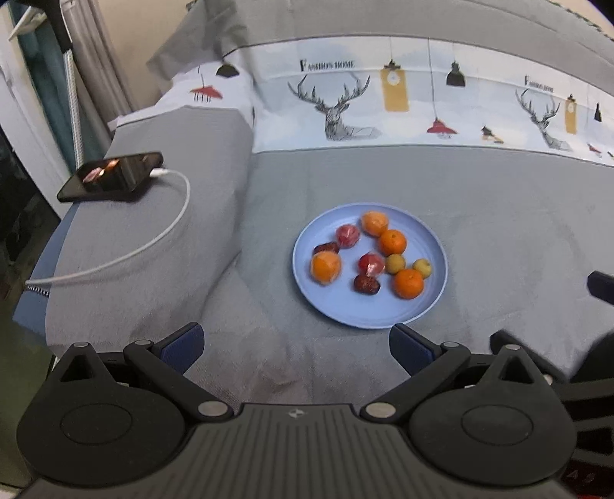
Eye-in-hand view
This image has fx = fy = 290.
the light blue plate at pixel (427, 304) → the black phone at pixel (111, 181) length = 15 inches
the deer-print pillowcase at pixel (383, 103) → the spot at pixel (149, 143) length = 20 inches
the spot at pixel (154, 48) → the spot at pixel (158, 329) length = 36 inches
the spot at pixel (363, 149) → the spot at pixel (332, 166) length = 3 inches
the spot at pixel (445, 357) → the spot at pixel (436, 221) length = 14 inches
more distant: the light blue plate at pixel (427, 304) or the deer-print pillowcase at pixel (383, 103) = the deer-print pillowcase
